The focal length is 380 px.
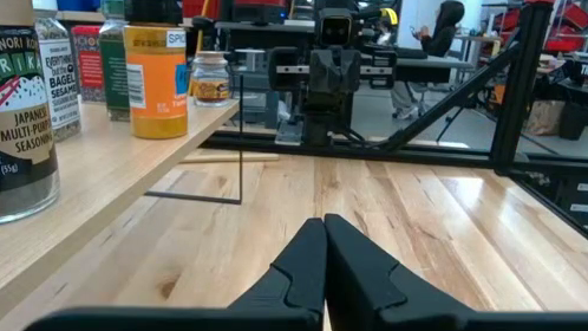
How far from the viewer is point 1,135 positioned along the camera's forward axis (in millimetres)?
171

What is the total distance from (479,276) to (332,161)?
35.4 centimetres

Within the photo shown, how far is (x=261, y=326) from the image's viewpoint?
0.03 m

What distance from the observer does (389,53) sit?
22.42 inches

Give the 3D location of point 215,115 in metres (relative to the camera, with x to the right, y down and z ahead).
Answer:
(-0.083, -0.053, 0.404)

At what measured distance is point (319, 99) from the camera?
725 mm

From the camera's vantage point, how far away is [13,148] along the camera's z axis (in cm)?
17.6

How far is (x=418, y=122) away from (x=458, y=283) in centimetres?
44.8

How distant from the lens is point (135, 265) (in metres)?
0.38

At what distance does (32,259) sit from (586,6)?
5.85 metres

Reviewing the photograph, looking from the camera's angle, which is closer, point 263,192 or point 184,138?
point 184,138

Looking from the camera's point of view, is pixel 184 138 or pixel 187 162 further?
pixel 187 162

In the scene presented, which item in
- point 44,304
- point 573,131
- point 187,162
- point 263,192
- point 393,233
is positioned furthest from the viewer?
point 573,131

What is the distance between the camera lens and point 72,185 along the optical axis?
22.1 cm

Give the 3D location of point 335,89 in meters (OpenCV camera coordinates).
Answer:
(0.059, -0.108, 0.545)

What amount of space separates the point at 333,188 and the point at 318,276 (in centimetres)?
52.2

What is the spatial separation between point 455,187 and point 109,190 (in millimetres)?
553

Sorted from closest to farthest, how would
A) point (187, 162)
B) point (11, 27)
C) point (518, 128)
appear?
point (11, 27), point (187, 162), point (518, 128)

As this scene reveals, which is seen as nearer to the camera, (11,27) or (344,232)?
(344,232)

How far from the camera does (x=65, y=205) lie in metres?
0.20

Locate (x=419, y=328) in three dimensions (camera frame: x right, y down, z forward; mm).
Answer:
(15, 19, 46)

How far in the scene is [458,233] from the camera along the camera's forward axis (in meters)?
0.48

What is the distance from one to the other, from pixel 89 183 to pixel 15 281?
0.287 ft
